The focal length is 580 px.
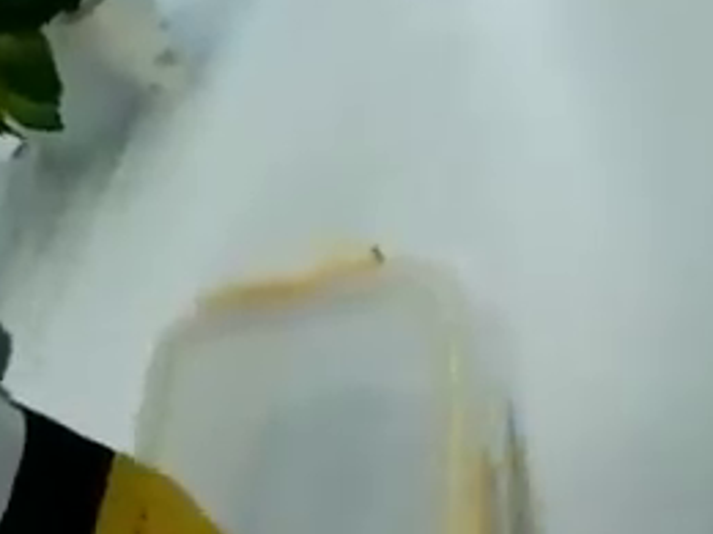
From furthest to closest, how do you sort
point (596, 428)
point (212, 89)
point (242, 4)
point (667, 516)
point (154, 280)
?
point (242, 4), point (212, 89), point (154, 280), point (596, 428), point (667, 516)

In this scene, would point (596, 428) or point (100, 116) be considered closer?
point (596, 428)

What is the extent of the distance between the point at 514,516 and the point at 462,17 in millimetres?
289

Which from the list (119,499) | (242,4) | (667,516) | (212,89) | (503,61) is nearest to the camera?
(119,499)

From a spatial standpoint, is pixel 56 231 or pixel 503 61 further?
pixel 56 231

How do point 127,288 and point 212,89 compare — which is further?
point 212,89

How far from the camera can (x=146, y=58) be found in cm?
43.1

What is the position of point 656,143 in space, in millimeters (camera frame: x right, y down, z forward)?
(126, -55, 218)

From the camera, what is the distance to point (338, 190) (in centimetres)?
29.5

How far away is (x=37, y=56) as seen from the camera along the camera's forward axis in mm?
372

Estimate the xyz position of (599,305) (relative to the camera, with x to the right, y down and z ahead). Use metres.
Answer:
(0.087, 0.013, 0.194)

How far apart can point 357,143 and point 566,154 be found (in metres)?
0.12

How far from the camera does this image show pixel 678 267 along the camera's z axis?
0.609 feet

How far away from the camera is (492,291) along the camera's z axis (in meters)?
0.22

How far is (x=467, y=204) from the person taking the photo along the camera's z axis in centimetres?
24.9

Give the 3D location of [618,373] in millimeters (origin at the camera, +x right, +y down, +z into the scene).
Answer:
(87, 35, 177)

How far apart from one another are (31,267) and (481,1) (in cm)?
41.0

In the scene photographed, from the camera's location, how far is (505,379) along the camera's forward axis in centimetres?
19.6

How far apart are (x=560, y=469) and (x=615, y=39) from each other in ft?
0.72

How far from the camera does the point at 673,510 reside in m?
0.14

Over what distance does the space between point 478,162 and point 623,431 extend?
0.461 ft

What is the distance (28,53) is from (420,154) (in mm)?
313

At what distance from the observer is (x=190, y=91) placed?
46.1 centimetres
